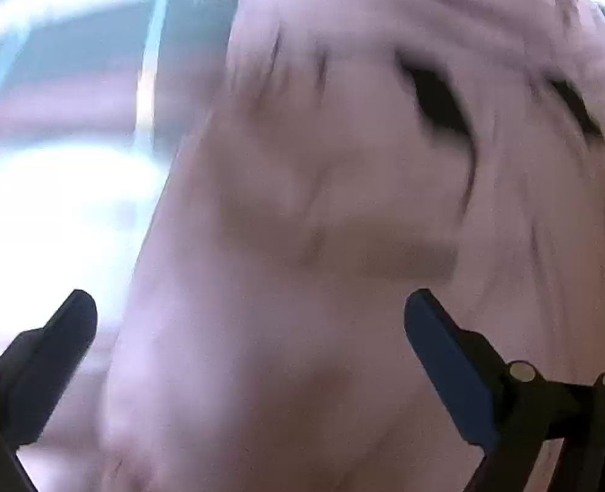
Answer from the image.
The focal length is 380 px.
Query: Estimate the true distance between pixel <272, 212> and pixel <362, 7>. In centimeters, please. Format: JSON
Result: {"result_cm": 21.8}
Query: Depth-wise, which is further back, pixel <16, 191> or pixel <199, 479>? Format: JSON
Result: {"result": "pixel <16, 191>"}
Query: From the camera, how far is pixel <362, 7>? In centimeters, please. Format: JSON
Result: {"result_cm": 27.8}
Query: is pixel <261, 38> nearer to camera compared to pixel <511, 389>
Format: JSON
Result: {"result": false}
